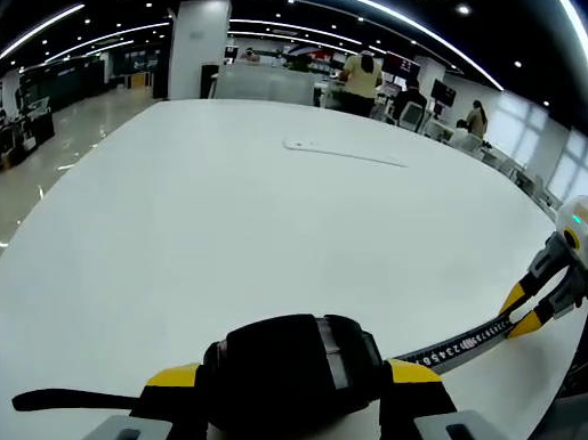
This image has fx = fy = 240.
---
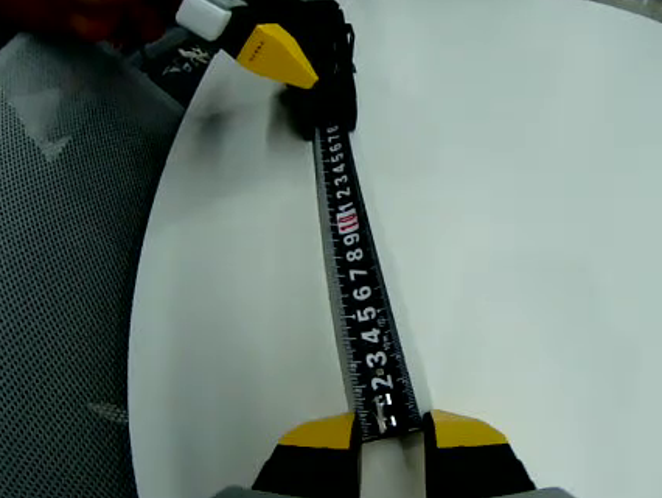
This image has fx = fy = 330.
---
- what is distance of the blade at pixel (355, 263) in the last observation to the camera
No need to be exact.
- Approximately 147 mm
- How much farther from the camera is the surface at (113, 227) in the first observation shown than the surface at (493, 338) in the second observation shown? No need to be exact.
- 90 mm
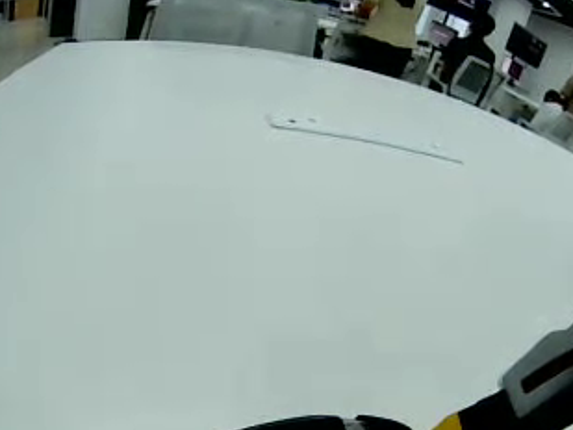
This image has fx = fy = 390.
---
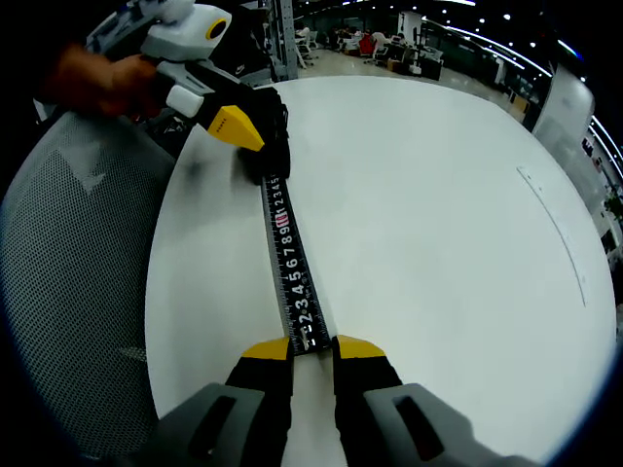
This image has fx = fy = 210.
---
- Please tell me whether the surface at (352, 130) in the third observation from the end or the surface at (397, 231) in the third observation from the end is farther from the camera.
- The surface at (352, 130) in the third observation from the end
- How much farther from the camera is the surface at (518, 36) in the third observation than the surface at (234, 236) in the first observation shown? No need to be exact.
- 4546 mm
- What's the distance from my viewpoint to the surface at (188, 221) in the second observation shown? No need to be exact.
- Approximately 211 mm
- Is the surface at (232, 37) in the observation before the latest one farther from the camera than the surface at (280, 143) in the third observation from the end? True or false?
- True
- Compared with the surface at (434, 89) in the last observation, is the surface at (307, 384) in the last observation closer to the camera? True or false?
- True
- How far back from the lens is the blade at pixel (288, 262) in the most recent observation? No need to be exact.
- Approximately 140 mm
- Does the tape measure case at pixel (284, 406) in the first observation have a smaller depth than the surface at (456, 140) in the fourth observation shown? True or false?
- True
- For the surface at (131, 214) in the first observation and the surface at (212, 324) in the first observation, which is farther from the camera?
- The surface at (131, 214) in the first observation
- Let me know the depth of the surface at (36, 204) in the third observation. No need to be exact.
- Approximately 267 mm
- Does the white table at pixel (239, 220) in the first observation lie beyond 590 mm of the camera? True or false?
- False
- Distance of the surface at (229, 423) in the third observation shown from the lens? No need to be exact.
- Approximately 157 mm
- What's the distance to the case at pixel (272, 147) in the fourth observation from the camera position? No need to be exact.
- Approximately 170 mm
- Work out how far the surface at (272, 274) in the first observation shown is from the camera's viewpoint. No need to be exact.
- Approximately 206 mm
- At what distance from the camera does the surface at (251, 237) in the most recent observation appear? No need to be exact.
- Approximately 171 mm
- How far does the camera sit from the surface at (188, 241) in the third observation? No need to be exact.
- Approximately 258 mm
